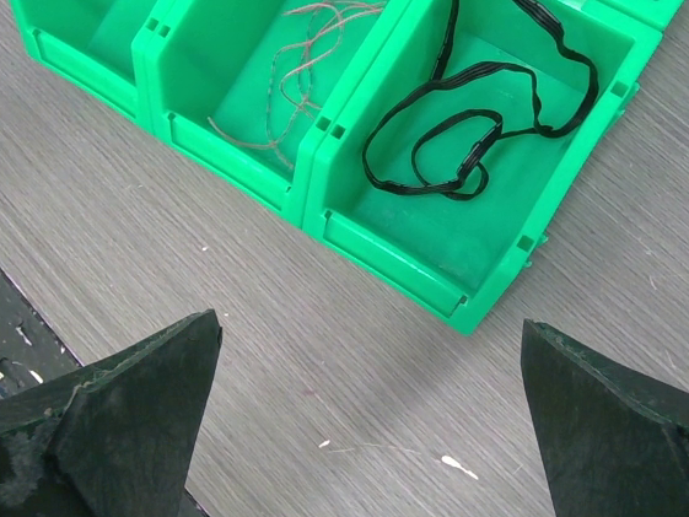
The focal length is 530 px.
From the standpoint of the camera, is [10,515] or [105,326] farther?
[105,326]

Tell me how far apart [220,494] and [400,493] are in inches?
4.97

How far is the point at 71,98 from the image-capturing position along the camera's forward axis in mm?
420

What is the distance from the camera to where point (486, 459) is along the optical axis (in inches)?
13.00

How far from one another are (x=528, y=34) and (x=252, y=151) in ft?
0.64

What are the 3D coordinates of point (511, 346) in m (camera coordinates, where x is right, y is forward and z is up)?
(0.107, 0.332, -0.056)

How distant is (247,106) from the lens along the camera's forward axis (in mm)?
381

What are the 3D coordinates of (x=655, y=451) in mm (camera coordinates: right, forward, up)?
(47, 76, -29)

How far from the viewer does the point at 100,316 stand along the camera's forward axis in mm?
401

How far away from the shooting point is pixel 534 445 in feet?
1.06

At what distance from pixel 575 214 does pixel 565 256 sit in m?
0.03

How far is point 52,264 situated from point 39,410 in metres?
0.37

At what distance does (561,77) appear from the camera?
0.33m

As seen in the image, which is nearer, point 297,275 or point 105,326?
point 297,275

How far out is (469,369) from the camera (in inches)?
13.26

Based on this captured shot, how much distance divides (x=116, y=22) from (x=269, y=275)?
0.747 ft

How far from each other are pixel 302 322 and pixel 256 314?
1.34 inches

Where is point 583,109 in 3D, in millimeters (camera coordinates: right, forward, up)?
(148, 320, 92)

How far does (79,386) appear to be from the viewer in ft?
0.31

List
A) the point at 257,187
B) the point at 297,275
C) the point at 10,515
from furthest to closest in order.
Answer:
the point at 297,275
the point at 257,187
the point at 10,515

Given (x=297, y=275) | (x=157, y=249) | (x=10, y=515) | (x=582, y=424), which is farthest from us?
(x=157, y=249)

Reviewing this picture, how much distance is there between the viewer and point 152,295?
0.39 meters
